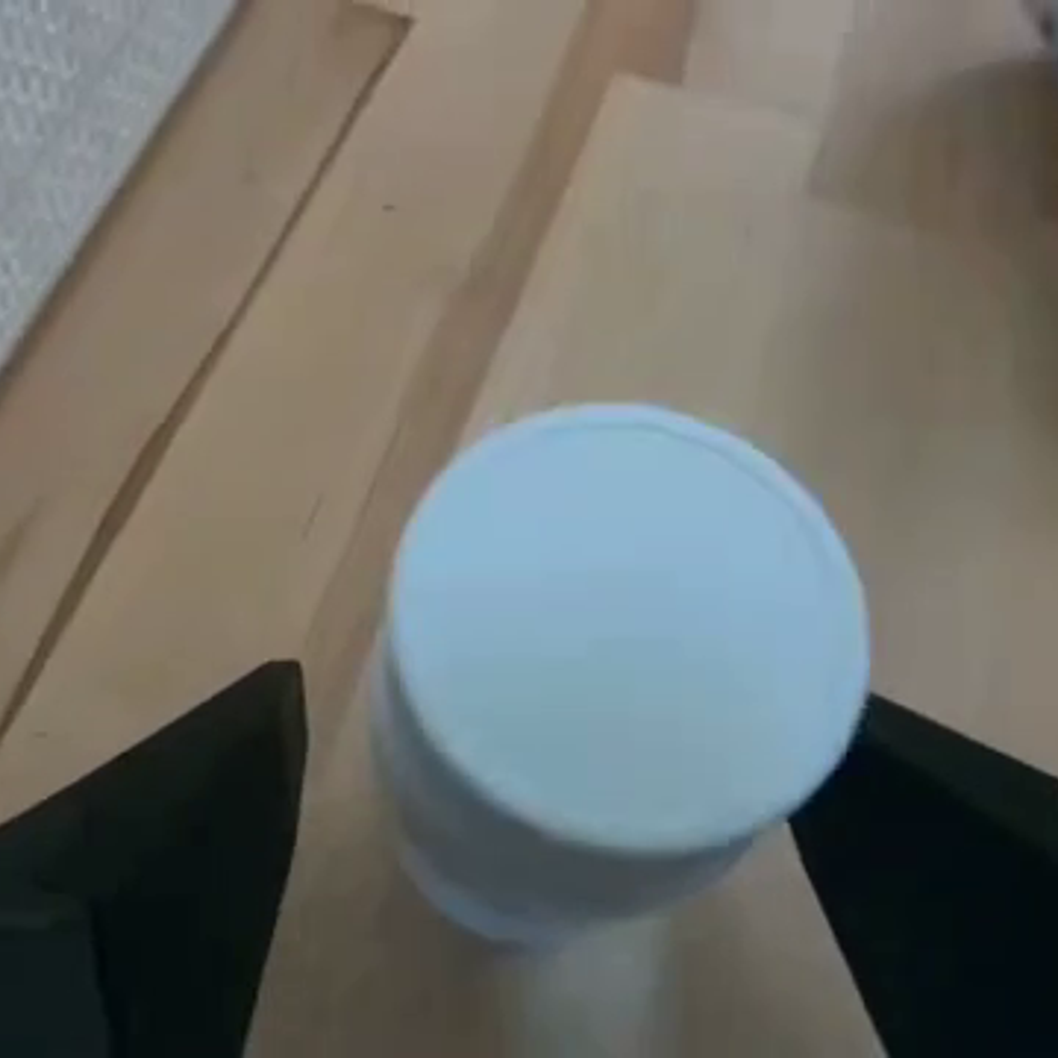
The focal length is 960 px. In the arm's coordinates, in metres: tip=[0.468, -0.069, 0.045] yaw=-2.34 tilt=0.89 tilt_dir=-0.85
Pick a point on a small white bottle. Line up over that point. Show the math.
Small white bottle: at (621, 683)
Spot straight below the gripper: (542, 703)
Error right in the picture ≈ -0.004 m
Error up in the picture ≈ -0.016 m (as if seen from straight overhead; perspective puts the point's pixel above the landing spot)
Picture right, in the arm's axes = (cos(yaw), sin(yaw)) = (cos(-2.34), sin(-2.34)) = (-0.696, -0.718)
Picture up, in the arm's axes = (-sin(yaw), cos(yaw)) = (0.718, -0.696)
Move = error right × picture right + error up × picture up = -0.004 × (-0.696, -0.718) + (-0.016) × (0.718, -0.696) = (-0.009, 0.014) m
Target = tip + move = (0.468, -0.069) + (-0.009, 0.014) = (0.459, -0.055) m
Distance to move = √((-0.009)² + 0.014²) = 0.017 m
Lined up to begin with (within 0.02 m)? 0.017 < 0.02, so yes
